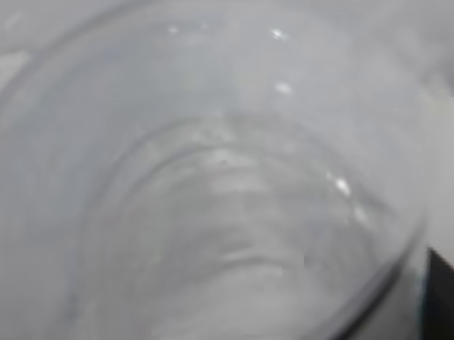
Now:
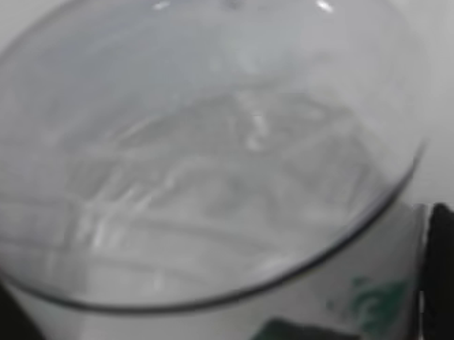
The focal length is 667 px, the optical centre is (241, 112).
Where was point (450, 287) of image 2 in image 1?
on the gripper
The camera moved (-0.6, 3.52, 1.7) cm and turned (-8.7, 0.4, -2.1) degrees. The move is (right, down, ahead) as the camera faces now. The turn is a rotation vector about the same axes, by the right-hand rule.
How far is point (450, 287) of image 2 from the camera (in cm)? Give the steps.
Match in image 1: it moves with the camera, so can't triangulate
Estimated depth ≈ 10.4 cm
